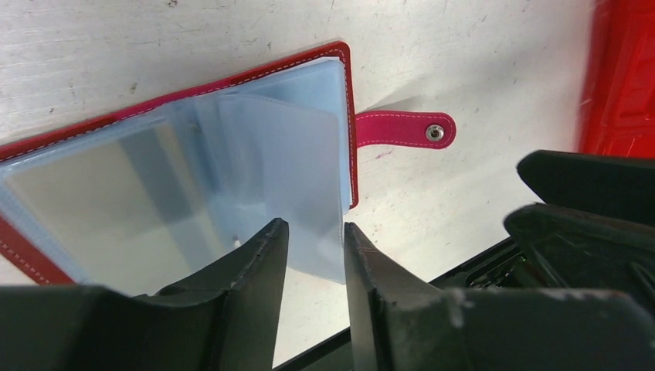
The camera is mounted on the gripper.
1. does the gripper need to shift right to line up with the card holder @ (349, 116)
Yes.
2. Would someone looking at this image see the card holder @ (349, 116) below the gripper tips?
No.
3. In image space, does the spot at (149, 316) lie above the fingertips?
No.
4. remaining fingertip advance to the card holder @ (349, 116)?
6.0 cm.
